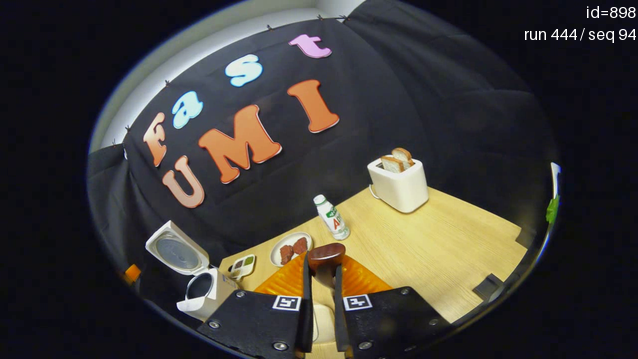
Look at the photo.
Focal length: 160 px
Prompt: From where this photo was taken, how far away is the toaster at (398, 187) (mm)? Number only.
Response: 424

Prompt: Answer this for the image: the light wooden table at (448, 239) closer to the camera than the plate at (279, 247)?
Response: yes

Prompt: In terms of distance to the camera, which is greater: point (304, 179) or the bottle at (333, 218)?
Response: point (304, 179)

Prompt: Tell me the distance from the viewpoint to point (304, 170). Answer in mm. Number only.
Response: 800

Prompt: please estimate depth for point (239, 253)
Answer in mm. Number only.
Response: 769

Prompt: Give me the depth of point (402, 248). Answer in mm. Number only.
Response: 361

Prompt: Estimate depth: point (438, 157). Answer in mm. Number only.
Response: 787

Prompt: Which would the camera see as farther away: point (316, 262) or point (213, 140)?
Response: point (213, 140)

